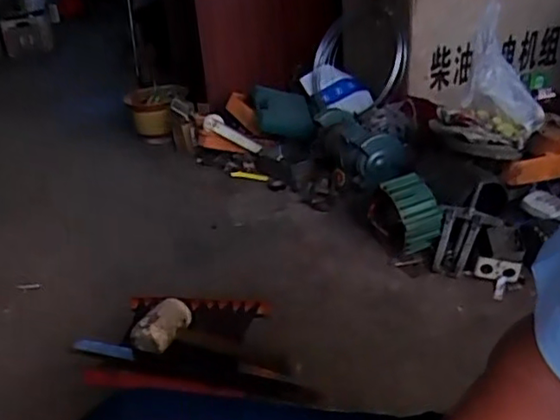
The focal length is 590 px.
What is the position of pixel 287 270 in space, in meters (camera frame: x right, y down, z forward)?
(0.017, 0.145, 1.416)

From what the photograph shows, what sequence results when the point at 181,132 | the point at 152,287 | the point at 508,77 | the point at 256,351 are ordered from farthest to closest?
1. the point at 181,132
2. the point at 152,287
3. the point at 508,77
4. the point at 256,351

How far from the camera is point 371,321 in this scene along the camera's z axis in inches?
48.60

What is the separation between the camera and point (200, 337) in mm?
1007

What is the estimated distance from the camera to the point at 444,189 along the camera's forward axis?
1.361 meters

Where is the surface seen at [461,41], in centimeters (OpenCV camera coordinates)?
(47.3, -44.1, 159.1)

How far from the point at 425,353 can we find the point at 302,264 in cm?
38.5

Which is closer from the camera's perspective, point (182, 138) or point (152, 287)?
point (152, 287)

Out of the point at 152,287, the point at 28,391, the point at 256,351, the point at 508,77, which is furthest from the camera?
the point at 152,287

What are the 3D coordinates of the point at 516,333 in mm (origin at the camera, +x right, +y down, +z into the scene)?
(144, 75, 373)

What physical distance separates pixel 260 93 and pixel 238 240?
48.3cm

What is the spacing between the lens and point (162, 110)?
6.913ft

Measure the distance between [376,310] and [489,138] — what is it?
466 mm

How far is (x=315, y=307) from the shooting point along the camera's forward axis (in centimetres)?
127.1

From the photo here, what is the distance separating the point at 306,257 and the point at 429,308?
0.330 meters

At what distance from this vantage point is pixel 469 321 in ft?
4.027

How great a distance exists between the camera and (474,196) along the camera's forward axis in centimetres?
134.6

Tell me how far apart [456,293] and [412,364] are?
0.770ft

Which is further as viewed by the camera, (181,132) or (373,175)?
(181,132)

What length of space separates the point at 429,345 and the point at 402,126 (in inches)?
27.97

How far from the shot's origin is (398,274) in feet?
4.555

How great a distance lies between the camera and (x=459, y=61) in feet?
5.383
